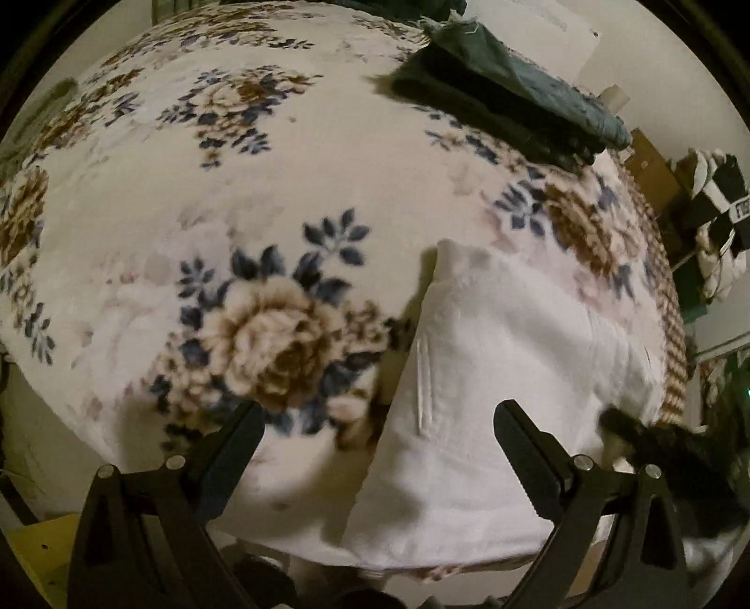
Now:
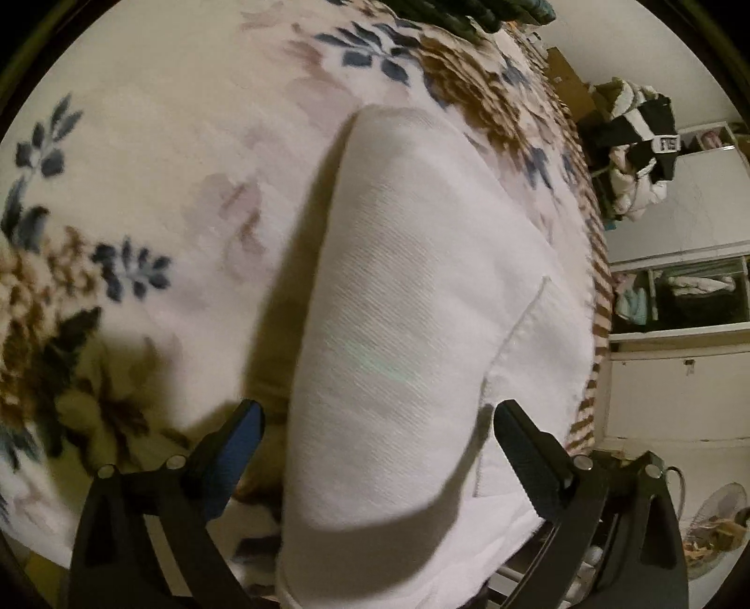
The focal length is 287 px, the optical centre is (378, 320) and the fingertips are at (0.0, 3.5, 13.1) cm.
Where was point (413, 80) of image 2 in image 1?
[547, 233]
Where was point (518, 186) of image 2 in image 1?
[607, 300]
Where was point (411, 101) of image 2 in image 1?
[546, 252]
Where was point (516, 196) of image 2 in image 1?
[605, 307]
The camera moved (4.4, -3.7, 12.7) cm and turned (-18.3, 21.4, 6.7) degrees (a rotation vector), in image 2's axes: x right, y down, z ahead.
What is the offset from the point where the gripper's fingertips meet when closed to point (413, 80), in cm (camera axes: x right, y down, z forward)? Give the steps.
Same point in image 1: (547, 233)
Lens distortion: too large to triangulate
Depth by eye ≈ 14.4 cm
Right of the camera ≈ 2.4 cm
Down from the camera ≈ -16.4 cm
From the fingertips = (right, down, depth) - fingertips = (2.4, -16.4, 14.4) - (0.0, 3.5, 13.1) = (2.4, -19.9, 1.3) cm
Between the fingers? no
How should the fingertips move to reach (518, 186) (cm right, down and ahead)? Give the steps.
Same point in image 1: (607, 300)
Lens distortion: too large to triangulate
Depth by eye ≈ 19.6 cm
Right of the camera ≈ 11.4 cm
Down from the camera ≈ -11.0 cm
From the fingertips = (right, down, depth) - fingertips = (11.4, -11.0, 19.6) - (0.0, 3.5, 13.1) = (11.4, -14.5, 6.5) cm
Between the fingers? no
